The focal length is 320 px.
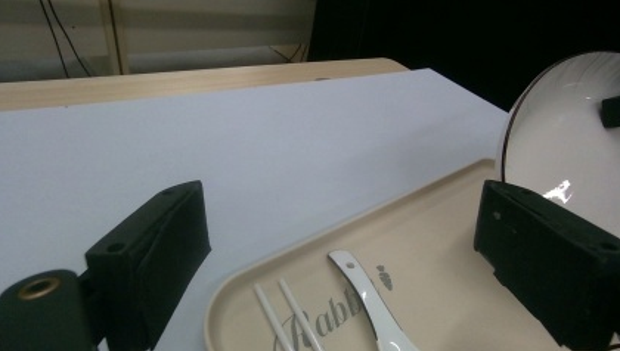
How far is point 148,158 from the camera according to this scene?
0.901ft

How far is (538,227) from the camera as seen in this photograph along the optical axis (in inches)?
2.86

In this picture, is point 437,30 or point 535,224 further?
point 437,30

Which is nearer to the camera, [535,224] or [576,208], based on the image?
[535,224]

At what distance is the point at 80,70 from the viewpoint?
1263 millimetres

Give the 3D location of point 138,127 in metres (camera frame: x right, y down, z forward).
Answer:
(-0.163, -0.045, 0.302)

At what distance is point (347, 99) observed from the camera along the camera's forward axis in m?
0.45

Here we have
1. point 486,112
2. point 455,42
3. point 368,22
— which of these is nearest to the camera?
point 486,112

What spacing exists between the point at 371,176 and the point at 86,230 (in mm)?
243

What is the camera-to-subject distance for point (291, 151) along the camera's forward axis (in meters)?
0.33

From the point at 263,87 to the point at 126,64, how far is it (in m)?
1.22

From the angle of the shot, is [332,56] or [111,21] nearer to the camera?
[111,21]

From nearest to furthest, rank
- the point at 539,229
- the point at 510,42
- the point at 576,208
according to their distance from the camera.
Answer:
the point at 539,229, the point at 576,208, the point at 510,42

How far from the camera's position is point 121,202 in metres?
0.23

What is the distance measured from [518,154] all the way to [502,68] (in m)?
0.97

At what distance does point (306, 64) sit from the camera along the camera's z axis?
1.908ft

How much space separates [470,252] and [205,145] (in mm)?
255

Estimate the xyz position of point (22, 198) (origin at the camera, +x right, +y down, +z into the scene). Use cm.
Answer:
(-19.7, 1.6, 21.8)

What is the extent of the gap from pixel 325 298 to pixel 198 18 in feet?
5.08

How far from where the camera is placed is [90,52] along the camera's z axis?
1.25m

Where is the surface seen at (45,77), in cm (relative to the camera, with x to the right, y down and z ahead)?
(-101.0, -37.4, 121.1)

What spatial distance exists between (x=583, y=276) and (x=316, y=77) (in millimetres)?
522

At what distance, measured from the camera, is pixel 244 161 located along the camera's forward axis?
30.0 centimetres
